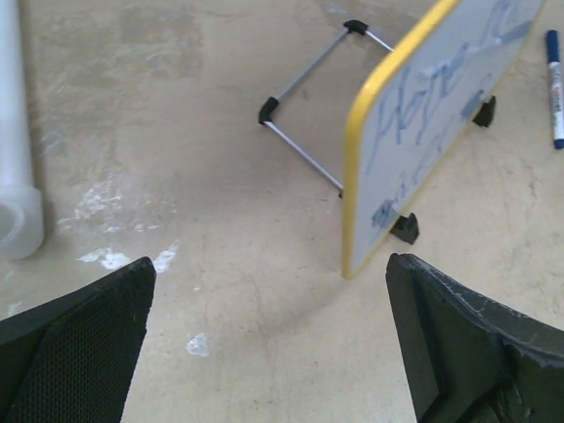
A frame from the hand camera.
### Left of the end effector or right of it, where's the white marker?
right

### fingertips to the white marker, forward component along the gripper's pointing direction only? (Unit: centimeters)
28 cm

